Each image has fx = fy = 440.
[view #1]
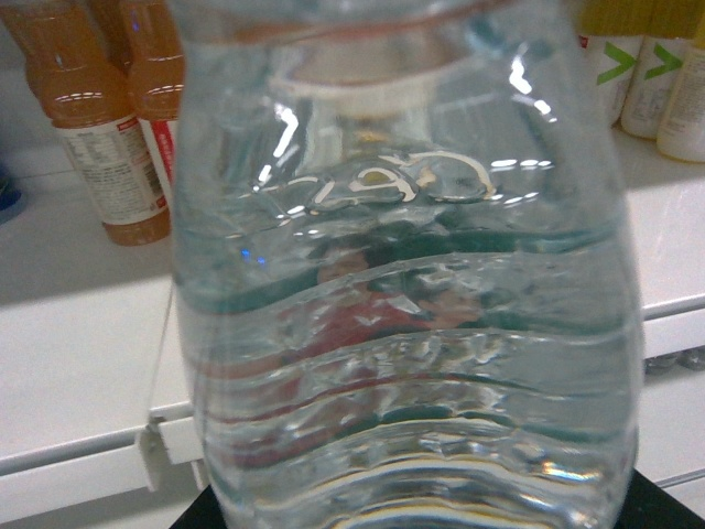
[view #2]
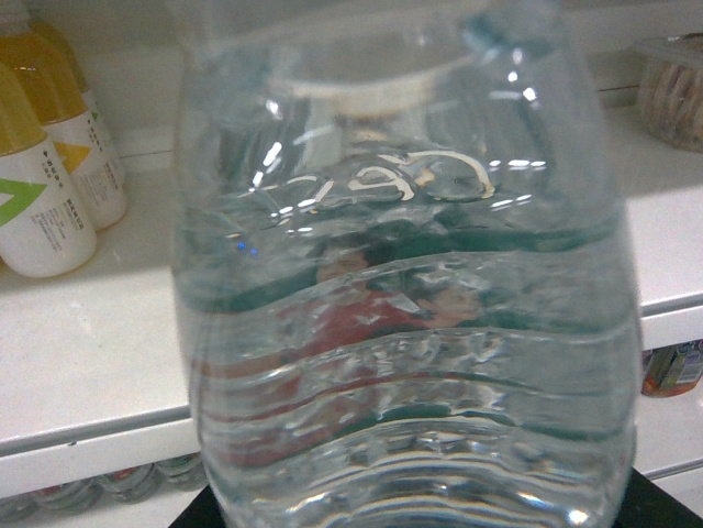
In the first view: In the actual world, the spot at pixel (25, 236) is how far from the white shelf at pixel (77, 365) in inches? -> Measured in 3D, the distance from the spot at pixel (25, 236) to the white shelf at pixel (77, 365) is 8.8 inches.
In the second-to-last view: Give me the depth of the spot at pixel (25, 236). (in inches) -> From where the picture was taken, the spot at pixel (25, 236) is about 16.7 inches away.
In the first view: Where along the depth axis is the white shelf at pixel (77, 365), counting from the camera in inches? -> The camera is separated from the white shelf at pixel (77, 365) by 11.1 inches.
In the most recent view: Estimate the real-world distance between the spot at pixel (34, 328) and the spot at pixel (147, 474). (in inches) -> Straight-line distance, the spot at pixel (34, 328) to the spot at pixel (147, 474): 9.4 inches.
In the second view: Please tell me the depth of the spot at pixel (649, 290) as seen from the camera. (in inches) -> Judging by eye, the spot at pixel (649, 290) is 11.8 inches from the camera.
